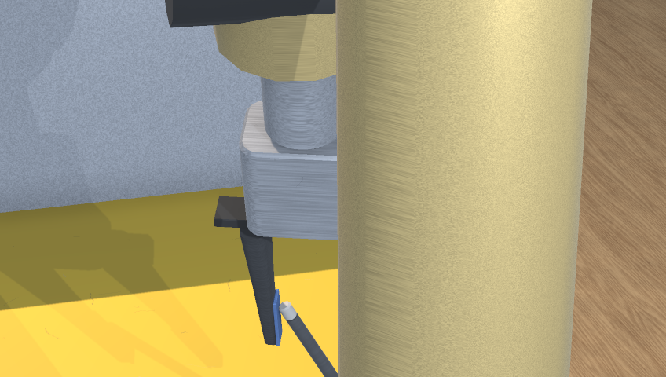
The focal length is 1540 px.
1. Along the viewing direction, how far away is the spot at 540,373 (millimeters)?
505 millimetres
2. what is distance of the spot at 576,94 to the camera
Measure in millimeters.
476 millimetres
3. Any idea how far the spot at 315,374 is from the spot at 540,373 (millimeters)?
655 millimetres
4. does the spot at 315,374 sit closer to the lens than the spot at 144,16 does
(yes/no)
yes
